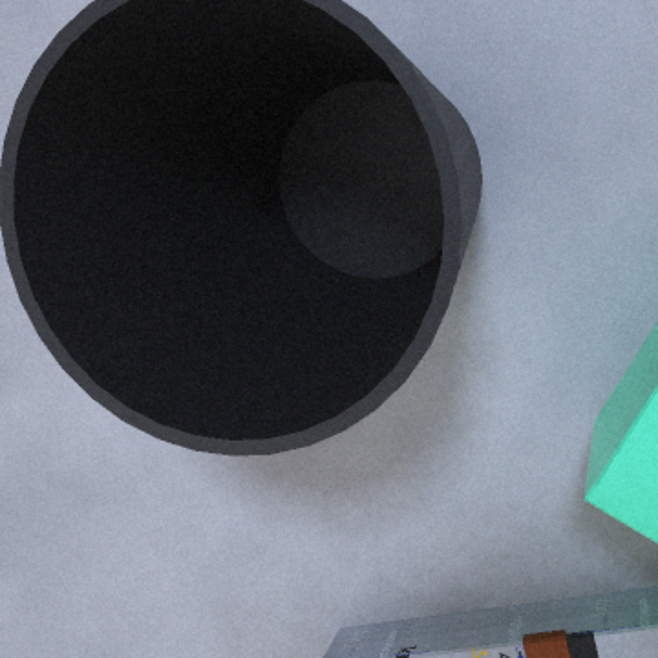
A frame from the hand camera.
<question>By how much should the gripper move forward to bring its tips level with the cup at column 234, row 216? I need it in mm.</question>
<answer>168</answer>
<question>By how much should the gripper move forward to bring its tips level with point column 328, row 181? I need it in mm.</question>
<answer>192</answer>
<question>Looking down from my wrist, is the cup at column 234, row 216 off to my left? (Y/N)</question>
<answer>Y</answer>
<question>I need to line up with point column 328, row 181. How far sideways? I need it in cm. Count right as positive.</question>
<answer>-1.7</answer>
